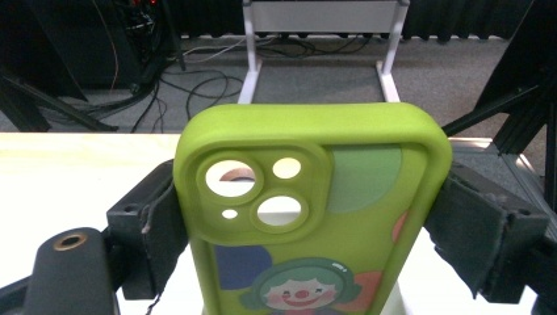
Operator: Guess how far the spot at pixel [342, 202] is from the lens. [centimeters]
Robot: It's 8.1 cm away.
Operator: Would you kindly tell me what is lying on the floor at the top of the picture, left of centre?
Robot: Some cables.
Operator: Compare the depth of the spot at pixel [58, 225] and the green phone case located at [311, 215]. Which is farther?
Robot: The spot at pixel [58, 225] lies farther out.
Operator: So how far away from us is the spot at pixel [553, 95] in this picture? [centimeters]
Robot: 98.8 cm from the camera.
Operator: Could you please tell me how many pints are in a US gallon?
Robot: Eight pints.
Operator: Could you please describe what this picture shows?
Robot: A green phone case with a cartoon face on it is held between two dark gripper fingers above a pale surface, with cables and a white-legged stand on the grey floor behind.
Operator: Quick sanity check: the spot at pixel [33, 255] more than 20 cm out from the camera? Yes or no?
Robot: yes
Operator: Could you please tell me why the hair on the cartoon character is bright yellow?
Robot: It's actually green, not yellow.
